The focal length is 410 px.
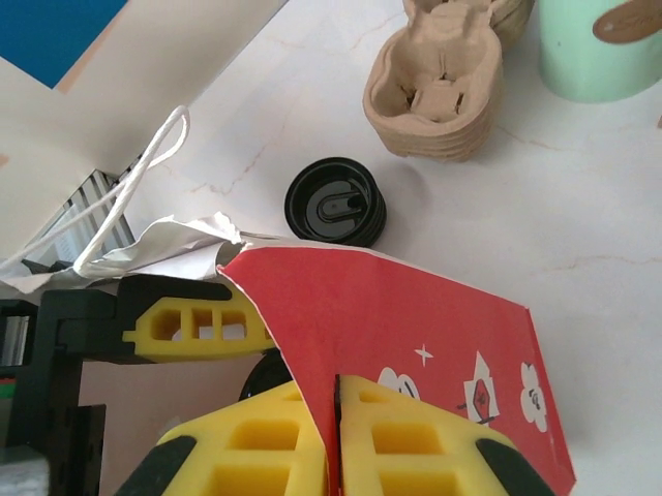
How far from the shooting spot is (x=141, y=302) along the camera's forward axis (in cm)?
13.3

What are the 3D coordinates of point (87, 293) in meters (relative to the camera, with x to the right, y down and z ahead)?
(-0.074, 0.014, 0.124)

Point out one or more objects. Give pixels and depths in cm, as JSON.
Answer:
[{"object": "paper bag", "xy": [414, 320], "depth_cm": 12.9}]

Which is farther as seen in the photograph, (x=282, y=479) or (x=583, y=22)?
(x=583, y=22)

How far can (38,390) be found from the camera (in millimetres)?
113

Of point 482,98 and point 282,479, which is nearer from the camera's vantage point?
point 282,479

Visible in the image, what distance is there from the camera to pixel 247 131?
55.3 centimetres

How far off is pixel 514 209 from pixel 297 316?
12.66 inches

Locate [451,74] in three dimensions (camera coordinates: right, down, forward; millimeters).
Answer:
(111, -156, 365)

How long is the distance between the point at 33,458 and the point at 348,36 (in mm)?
544

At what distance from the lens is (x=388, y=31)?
0.497 meters

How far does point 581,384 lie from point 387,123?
247 mm

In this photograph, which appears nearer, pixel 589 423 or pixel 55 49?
pixel 589 423

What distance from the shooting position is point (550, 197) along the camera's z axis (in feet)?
1.129

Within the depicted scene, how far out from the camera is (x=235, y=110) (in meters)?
0.583

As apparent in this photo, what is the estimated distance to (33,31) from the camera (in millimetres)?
535

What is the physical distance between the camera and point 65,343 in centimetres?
12.0

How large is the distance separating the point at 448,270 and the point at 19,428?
1.046 ft
